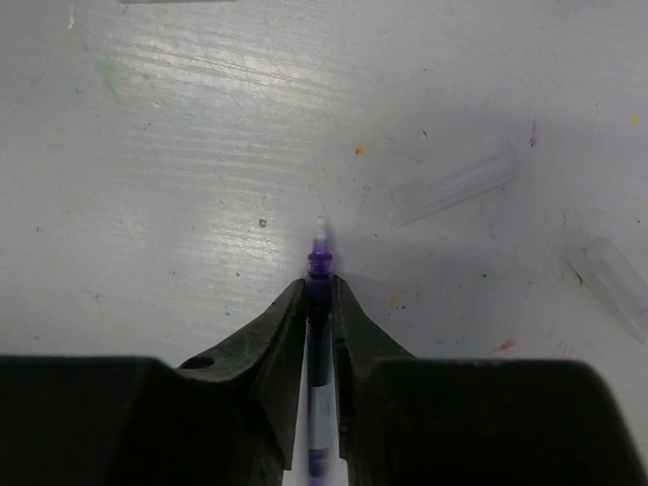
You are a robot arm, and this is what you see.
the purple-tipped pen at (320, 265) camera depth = 14.5 cm.
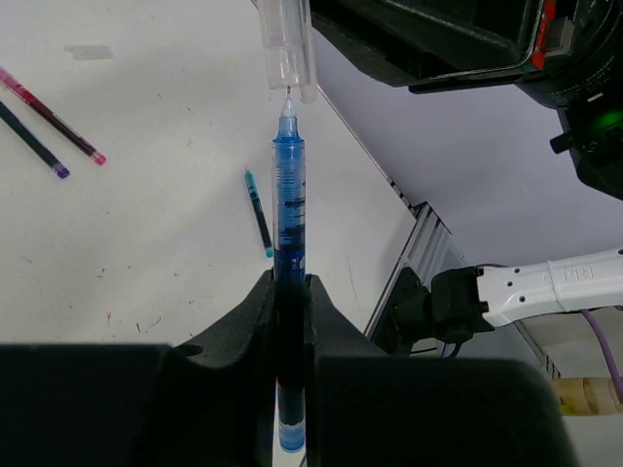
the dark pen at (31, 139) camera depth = 33.4 cm.
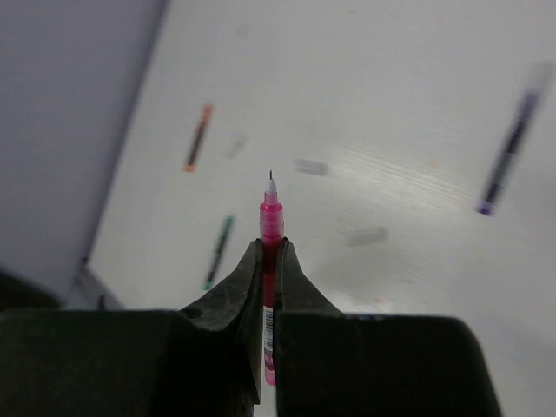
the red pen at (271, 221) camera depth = 13.7 cm.
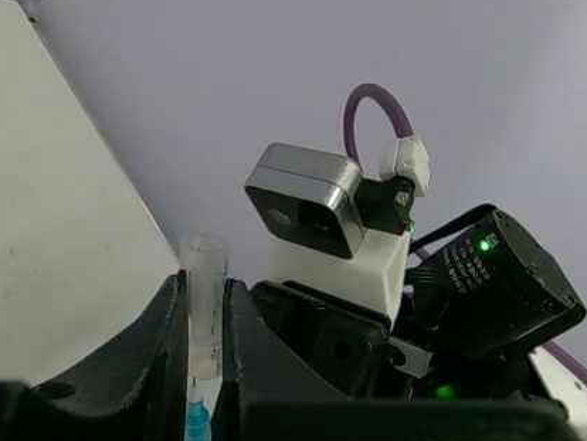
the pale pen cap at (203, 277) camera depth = 14.9 cm.
